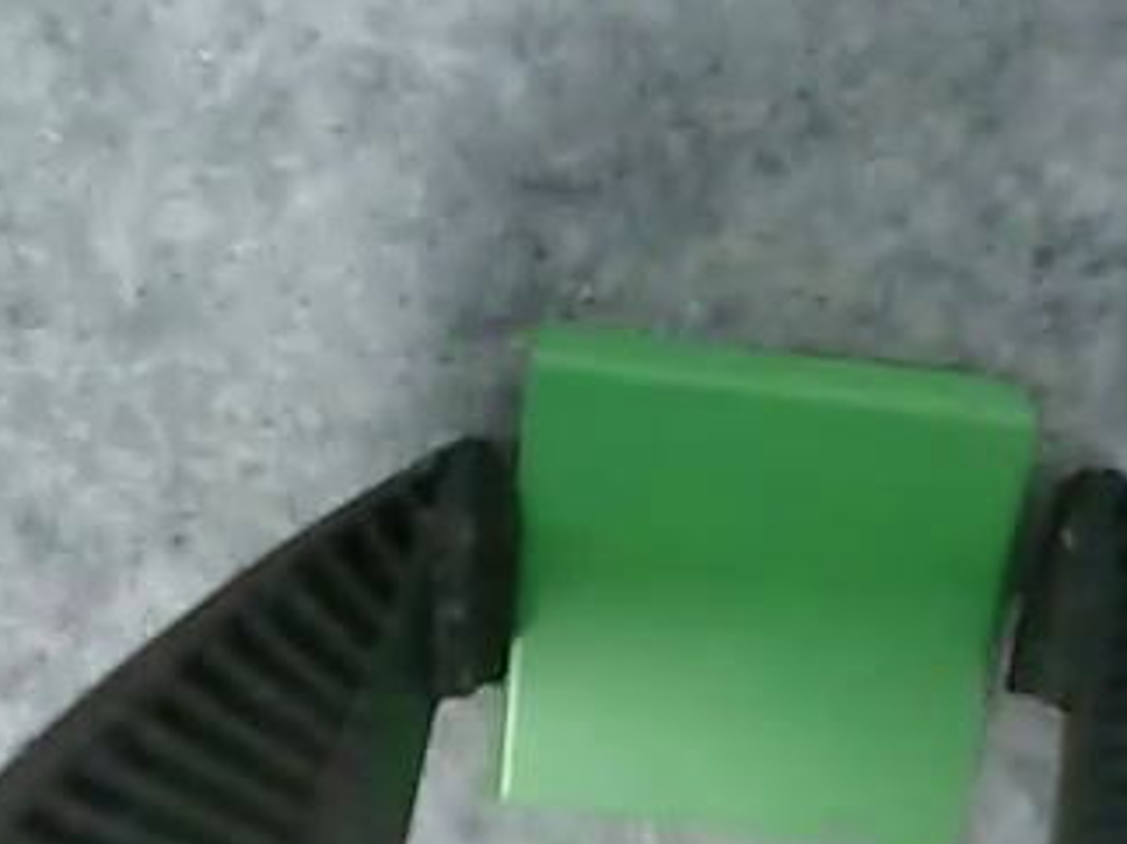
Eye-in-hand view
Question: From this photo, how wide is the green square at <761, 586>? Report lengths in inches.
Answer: 1.3

